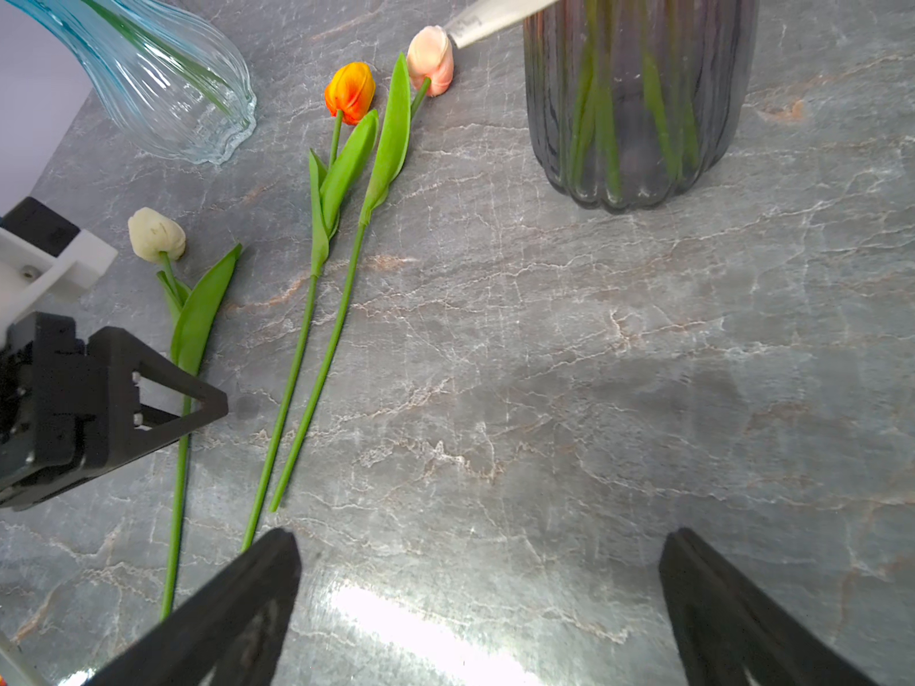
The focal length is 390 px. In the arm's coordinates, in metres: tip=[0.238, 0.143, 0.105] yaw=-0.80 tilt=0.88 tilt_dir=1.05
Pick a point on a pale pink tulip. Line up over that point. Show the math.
Pale pink tulip: at (429, 51)
Where the gripper would land: (543, 526)
Offset right in the image ~ -0.059 m
Offset up in the image ~ 0.286 m
Image right, in the arm's axes = (cos(yaw), sin(yaw)) = (cos(-0.80), sin(-0.80)) = (0.697, -0.717)
Image up, in the arm's axes = (-sin(yaw), cos(yaw)) = (0.717, 0.697)
Move = offset right * image right + offset up * image up = -0.059 * (0.697, -0.717) + 0.286 * (0.717, 0.697) = (0.164, 0.242) m
Goal = tip + move = (0.238, 0.143) + (0.164, 0.242) = (0.402, 0.385) m
Length of the move = sqrt(0.164**2 + 0.242**2) = 0.292 m
Lined up to begin with (within 0.02 m)? 0.292 >= 0.02, so no
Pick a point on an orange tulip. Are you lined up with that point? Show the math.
Orange tulip: at (348, 94)
Where the gripper would land: (543, 526)
Offset right in the image ~ -0.126 m
Offset up in the image ~ 0.276 m
Image right, in the arm's axes = (cos(yaw), sin(yaw)) = (cos(-0.80), sin(-0.80)) = (0.697, -0.717)
Image up, in the arm's axes = (-sin(yaw), cos(yaw)) = (0.717, 0.697)
Move = offset right * image right + offset up * image up = -0.126 * (0.697, -0.717) + 0.276 * (0.717, 0.697) = (0.110, 0.283) m
Goal = tip + move = (0.238, 0.143) + (0.110, 0.283) = (0.348, 0.426) m
Length of the move = sqrt(0.110**2 + 0.283**2) = 0.304 m
Lined up (within 0.02 m)? 0.304 >= 0.02, so no
